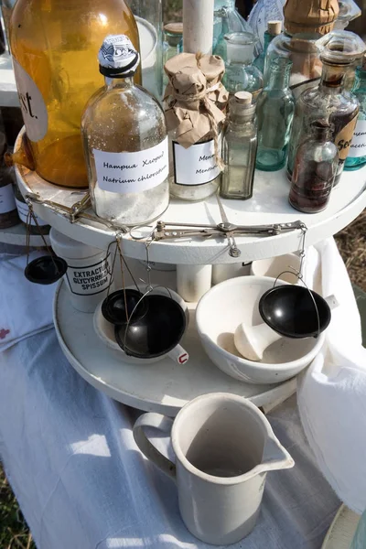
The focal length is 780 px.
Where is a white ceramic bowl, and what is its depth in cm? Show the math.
Position in the image: (245, 309)
Opposite edges: (205, 294), (296, 374)
Size in pixels = sqrt((296 - 205)^2 + (374 - 294)^2) = 121 px
Physical size: about 14.3 cm
Depth = focal length * physical size / size in pixels = 780 * 14.3 / 121 = 92.2 cm
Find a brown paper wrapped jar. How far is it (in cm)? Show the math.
Position in the image: (195, 123)
Opposite edges: (193, 199), (195, 55)
Size in pixels = sqrt((195 - 193)^2 + (199 - 55)^2) = 144 px
Physical size: about 14.6 cm
Depth = focal length * physical size / size in pixels = 780 * 14.6 / 144 = 79.1 cm
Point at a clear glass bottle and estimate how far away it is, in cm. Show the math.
Position in the image: (125, 141)
Opposite edges: (114, 35), (133, 223)
Size in pixels = sqrt((133 - 114)^2 + (223 - 35)^2) = 189 px
Physical size: about 18.6 cm
Depth = focal length * physical size / size in pixels = 780 * 18.6 / 189 = 76.8 cm
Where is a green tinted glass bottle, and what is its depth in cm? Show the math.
Position in the image: (274, 117)
Opposite edges: (269, 170), (281, 58)
Size in pixels = sqrt((281 - 269)^2 + (170 - 58)^2) = 113 px
Physical size: about 12.9 cm
Depth = focal length * physical size / size in pixels = 780 * 12.9 / 113 = 89.0 cm
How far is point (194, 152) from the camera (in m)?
0.796
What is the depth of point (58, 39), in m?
0.789
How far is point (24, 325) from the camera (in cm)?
106.8
